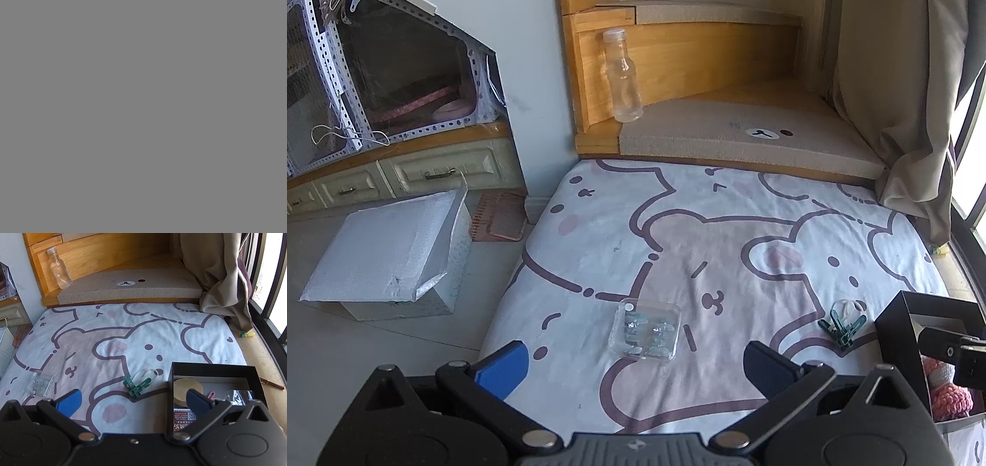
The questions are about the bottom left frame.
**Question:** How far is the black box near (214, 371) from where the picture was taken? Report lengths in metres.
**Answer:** The depth is 0.315 metres.

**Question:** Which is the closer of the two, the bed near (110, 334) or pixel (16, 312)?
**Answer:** Should be the bed near (110, 334).

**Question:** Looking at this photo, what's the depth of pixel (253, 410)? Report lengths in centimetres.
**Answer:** Around 7.0 centimetres.

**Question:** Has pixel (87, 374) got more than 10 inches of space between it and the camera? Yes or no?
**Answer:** yes

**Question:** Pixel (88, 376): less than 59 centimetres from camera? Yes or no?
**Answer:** yes

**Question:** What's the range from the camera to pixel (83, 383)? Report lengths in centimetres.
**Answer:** 34.5 centimetres or so.

